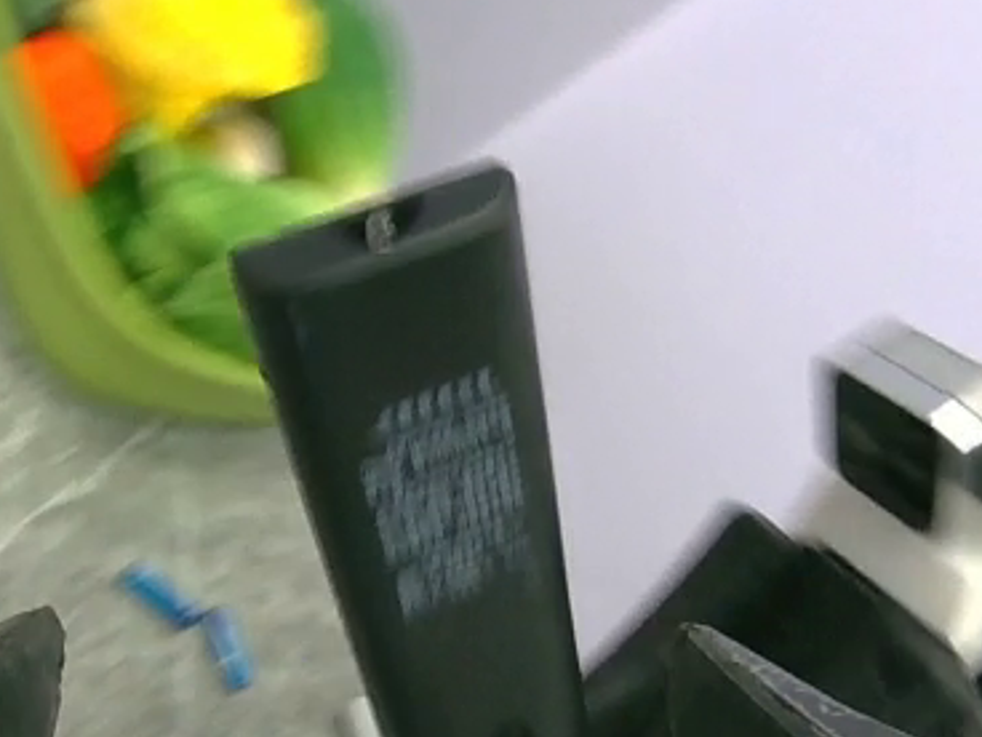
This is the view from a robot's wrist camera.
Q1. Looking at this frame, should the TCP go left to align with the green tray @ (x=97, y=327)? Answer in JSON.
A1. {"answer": true}

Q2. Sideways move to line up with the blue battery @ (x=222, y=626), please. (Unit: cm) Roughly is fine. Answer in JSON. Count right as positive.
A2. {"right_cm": -9}

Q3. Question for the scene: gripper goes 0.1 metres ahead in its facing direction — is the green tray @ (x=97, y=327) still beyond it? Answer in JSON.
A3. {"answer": true}

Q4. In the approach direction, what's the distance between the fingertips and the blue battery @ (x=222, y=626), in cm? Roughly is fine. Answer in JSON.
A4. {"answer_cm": 22}

